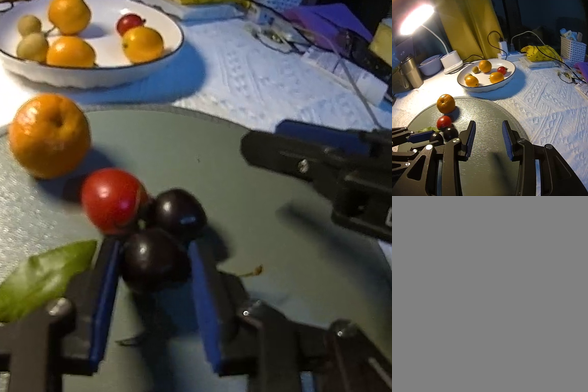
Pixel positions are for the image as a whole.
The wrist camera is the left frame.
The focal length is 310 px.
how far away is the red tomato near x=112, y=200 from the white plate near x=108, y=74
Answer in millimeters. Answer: Estimated: 111 mm.
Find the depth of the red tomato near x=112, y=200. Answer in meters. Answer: 0.133 m or so.
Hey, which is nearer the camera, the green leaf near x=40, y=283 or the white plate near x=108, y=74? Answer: The green leaf, it seems.
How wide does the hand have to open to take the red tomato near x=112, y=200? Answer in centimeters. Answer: 3.0 cm wide.
